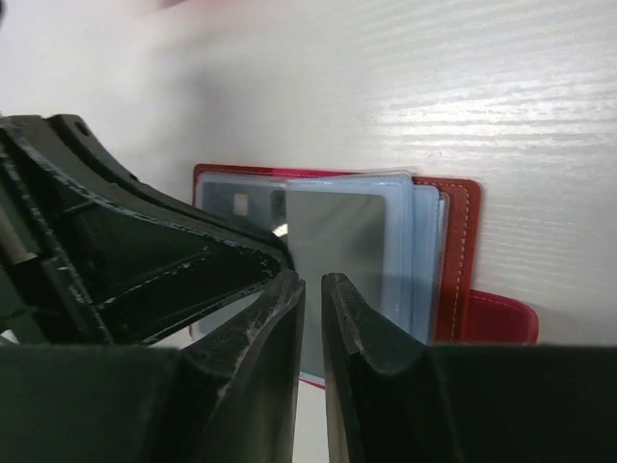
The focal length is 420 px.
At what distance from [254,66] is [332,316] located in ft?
0.502

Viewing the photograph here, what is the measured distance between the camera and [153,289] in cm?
17.8

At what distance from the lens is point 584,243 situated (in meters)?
0.134

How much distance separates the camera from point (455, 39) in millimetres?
153

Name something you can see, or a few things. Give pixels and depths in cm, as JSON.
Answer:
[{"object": "grey card", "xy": [333, 241], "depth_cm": 18.1}]

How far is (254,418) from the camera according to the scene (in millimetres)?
63

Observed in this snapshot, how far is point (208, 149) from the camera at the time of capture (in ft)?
0.780

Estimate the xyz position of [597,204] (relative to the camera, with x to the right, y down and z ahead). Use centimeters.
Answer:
(9.3, -0.9, 13.1)

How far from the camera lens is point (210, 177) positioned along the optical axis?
229 mm

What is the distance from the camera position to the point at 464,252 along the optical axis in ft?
0.510

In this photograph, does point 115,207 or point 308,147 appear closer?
point 115,207

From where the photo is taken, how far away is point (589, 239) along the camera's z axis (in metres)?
0.133

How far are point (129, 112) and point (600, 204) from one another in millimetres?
271

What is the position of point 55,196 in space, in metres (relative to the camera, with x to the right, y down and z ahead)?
(-0.097, -0.014, 0.160)

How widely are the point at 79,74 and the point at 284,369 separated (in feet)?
1.011

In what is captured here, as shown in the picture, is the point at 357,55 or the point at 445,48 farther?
the point at 357,55

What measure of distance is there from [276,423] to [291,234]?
0.111 meters

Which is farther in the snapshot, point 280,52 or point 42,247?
point 280,52
